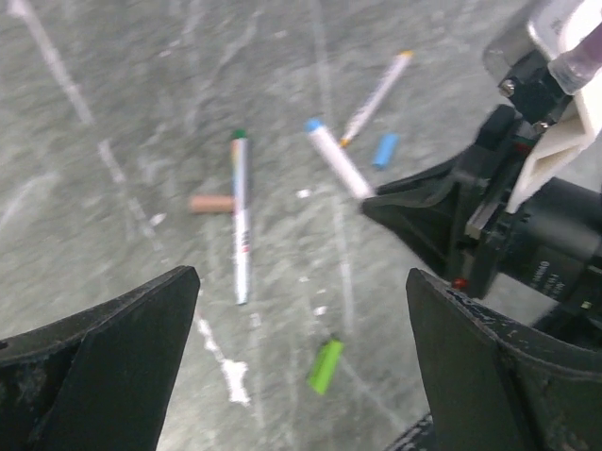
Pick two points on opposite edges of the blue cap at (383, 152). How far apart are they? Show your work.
Real size: about 3.4 cm
Endpoints: (377, 168), (392, 134)
Size in pixels = sqrt((392 - 377)^2 + (168 - 134)^2) = 37 px
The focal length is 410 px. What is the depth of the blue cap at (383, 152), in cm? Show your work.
Depth = focal length * real size / size in pixels = 410 * 3.4 / 37 = 37.7 cm
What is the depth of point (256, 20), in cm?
32.3
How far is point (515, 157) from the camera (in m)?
0.19
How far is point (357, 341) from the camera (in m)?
0.34
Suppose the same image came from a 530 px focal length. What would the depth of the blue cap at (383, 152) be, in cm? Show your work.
Depth = focal length * real size / size in pixels = 530 * 3.4 / 37 = 48.7 cm
